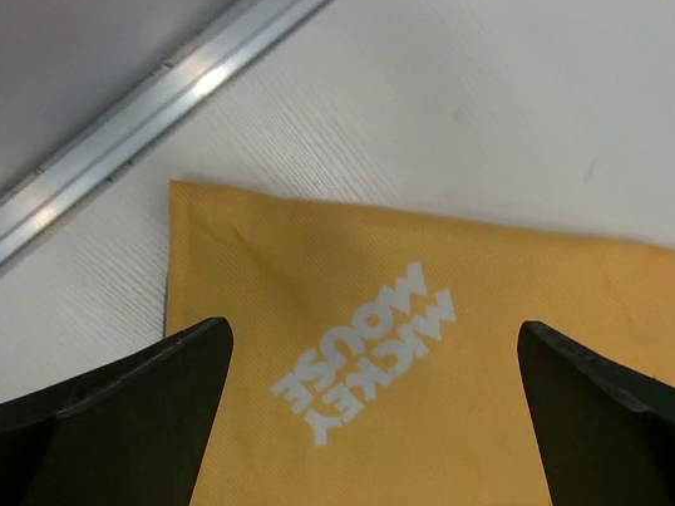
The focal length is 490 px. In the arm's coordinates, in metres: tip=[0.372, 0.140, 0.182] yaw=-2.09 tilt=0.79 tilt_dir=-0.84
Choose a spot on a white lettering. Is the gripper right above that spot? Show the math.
White lettering: at (374, 374)
Spot straight below the gripper: (305, 265)
Error right in the picture ≈ 0.044 m
Error up in the picture ≈ -0.074 m
Picture right, in the arm's axes = (cos(yaw), sin(yaw)) = (cos(-2.09), sin(-2.09)) = (-0.496, -0.868)
Picture up, in the arm's axes = (-sin(yaw), cos(yaw)) = (0.868, -0.496)
Move = error right · picture right + error up · picture up = 0.044 · (-0.496, -0.868) + (-0.074) · (0.868, -0.496) = (-0.086, -0.001) m
New position = tip + move = (0.372, 0.140) + (-0.086, -0.001) = (0.286, 0.139) m
Distance to move = √((-0.086)² + (-0.001)²) = 0.086 m
Lined up (within 0.02 m)? 0.086 ≥ 0.02, so no
